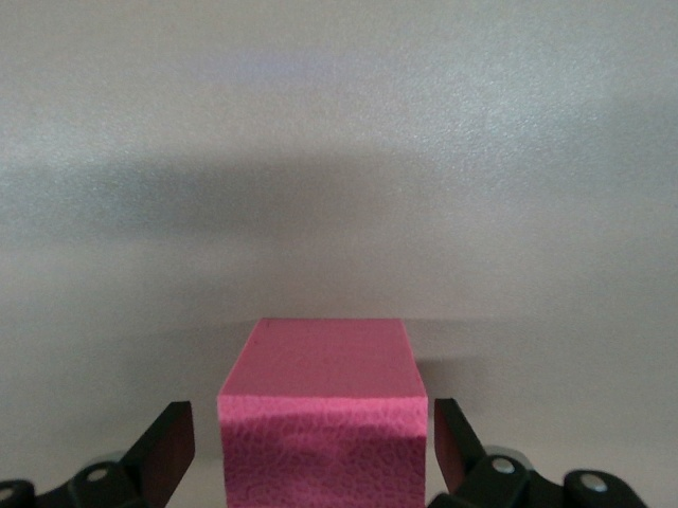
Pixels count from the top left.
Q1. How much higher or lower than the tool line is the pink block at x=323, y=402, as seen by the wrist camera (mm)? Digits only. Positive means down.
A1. -25

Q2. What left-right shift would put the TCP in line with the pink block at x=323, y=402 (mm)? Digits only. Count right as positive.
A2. 5

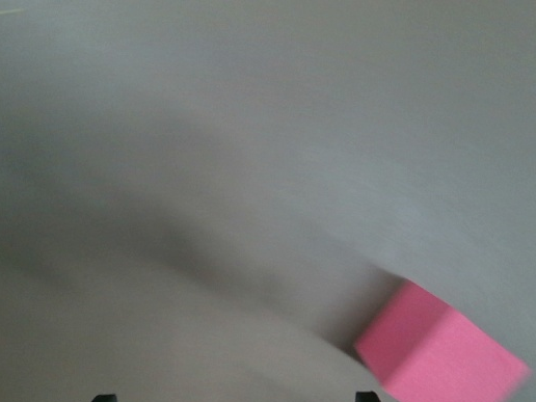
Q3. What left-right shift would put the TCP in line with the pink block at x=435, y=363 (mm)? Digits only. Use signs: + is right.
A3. 106

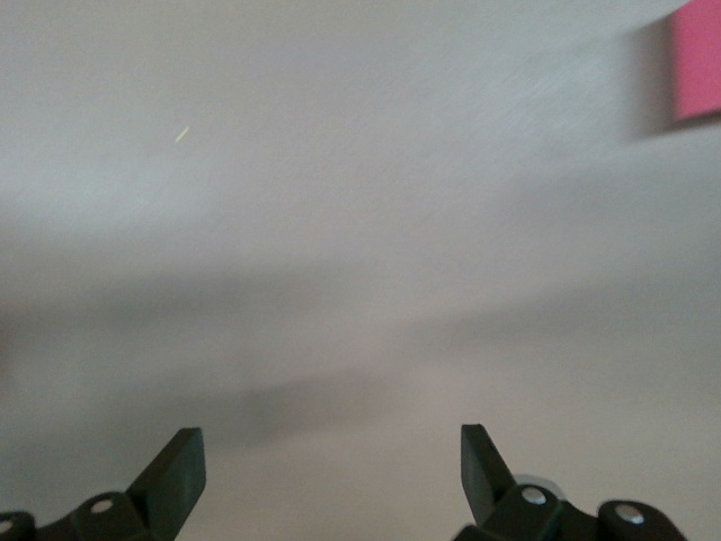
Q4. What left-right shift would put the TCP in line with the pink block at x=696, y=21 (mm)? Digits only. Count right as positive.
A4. 196

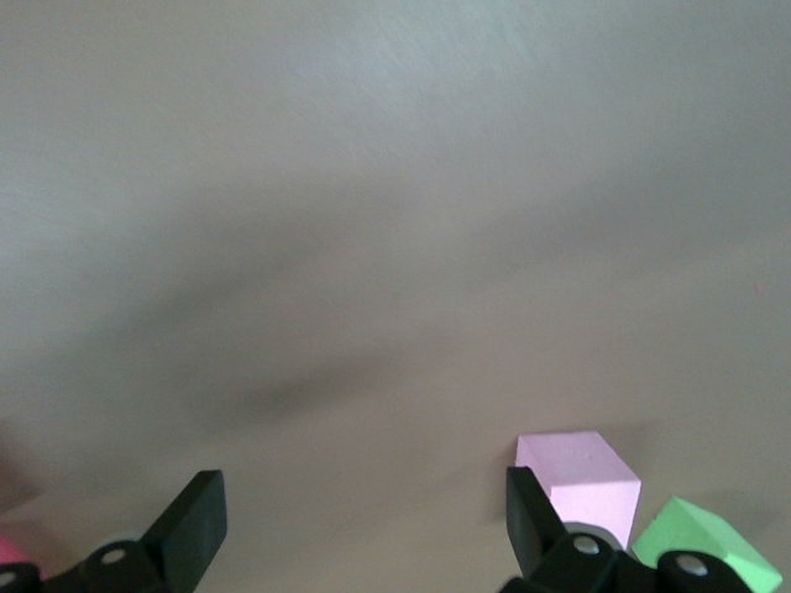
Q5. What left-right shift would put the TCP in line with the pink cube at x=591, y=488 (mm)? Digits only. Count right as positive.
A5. 136

